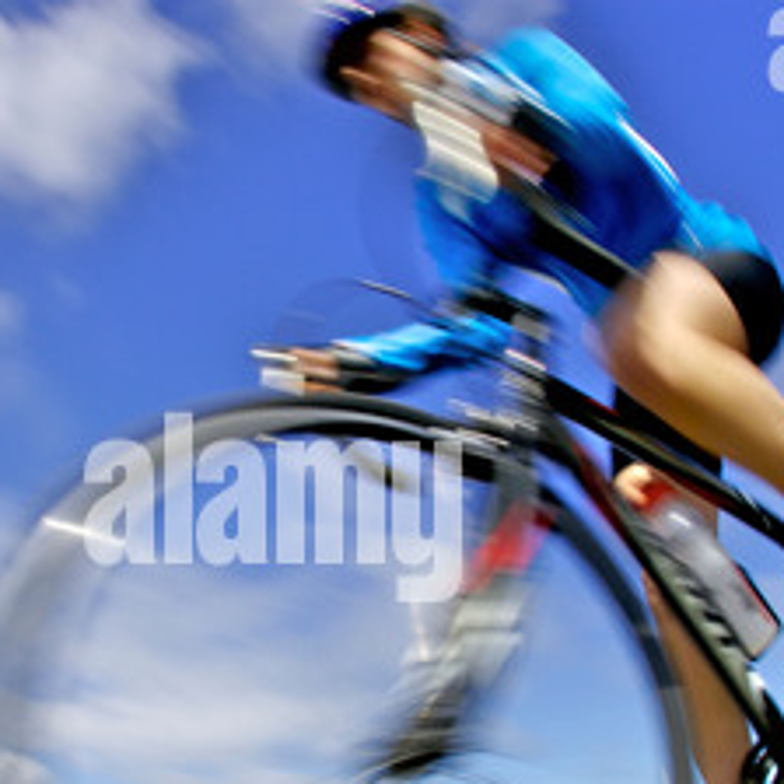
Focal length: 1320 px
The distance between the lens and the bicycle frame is 1.71 m.
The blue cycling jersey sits 1.72 m from the camera.
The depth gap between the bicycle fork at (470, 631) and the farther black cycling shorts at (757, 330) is 0.32 m.
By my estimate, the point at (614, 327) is 1.74 m from the camera.
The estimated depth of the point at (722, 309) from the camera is 1.77 m.
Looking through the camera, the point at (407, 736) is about 1.49 m away.
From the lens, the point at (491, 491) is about 1.57 m away.
